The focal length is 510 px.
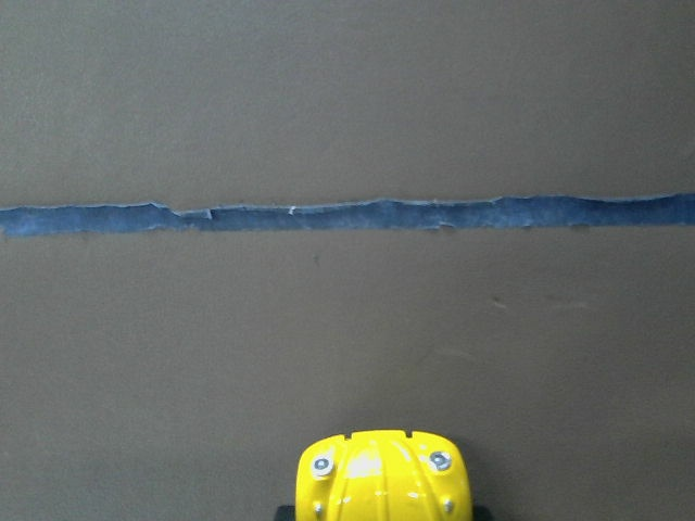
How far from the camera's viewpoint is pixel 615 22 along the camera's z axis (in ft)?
0.515

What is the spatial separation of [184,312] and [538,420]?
0.116 meters

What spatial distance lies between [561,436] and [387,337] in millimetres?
62

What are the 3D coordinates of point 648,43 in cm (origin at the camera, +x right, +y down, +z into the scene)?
(9.4, -6.8, 15.6)

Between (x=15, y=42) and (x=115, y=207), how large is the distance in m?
0.064

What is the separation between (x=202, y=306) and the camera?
0.161 metres

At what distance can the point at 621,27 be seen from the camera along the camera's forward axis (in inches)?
6.17

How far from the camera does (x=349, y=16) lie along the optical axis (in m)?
0.160

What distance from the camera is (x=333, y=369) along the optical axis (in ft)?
0.523

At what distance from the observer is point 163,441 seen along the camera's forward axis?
0.530ft

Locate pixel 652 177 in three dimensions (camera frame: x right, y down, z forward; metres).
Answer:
(0.094, -0.027, 0.156)

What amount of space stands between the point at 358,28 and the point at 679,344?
5.52 inches

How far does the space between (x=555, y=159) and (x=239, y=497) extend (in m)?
0.146

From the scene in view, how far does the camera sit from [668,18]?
15.6cm

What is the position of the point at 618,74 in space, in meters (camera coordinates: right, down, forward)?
(0.084, -0.059, 0.157)

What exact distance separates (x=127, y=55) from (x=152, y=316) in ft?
0.278

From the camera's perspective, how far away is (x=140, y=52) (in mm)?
163

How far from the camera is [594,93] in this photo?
157 millimetres
